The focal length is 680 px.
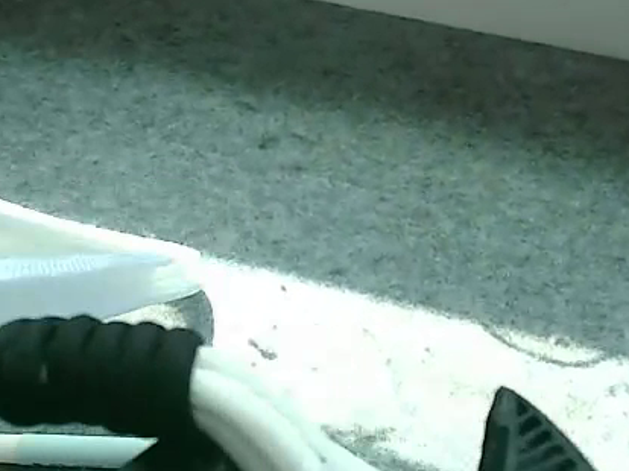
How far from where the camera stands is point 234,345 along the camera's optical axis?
0.299 m

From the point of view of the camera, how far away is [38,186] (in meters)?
0.356

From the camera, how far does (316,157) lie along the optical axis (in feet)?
1.241

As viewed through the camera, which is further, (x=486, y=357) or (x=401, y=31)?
(x=401, y=31)

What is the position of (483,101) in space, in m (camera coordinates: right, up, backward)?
(0.101, 0.080, -0.415)

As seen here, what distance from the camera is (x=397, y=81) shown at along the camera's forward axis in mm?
422

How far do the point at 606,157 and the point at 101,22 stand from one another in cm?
31.9

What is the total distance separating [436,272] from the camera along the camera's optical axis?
13.04 inches

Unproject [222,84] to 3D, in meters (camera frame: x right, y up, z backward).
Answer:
(-0.054, 0.089, -0.413)

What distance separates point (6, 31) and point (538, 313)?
0.358 metres

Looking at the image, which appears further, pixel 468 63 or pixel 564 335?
pixel 468 63

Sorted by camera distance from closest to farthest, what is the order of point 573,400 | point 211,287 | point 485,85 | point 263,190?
point 573,400
point 211,287
point 263,190
point 485,85

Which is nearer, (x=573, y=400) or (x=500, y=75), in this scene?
(x=573, y=400)

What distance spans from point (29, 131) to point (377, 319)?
0.219 metres

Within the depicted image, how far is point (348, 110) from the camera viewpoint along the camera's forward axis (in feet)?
1.326

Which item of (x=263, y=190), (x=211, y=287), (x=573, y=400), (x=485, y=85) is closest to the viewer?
(x=573, y=400)

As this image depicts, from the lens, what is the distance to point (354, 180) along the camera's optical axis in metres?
0.369

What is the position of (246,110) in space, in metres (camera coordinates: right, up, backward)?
(-0.039, 0.072, -0.400)

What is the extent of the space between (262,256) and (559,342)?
14.4 centimetres

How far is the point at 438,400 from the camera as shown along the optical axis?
28.6 centimetres

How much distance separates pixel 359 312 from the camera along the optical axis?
0.314 meters

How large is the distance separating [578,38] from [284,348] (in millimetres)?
291

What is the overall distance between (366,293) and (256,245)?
2.37 inches
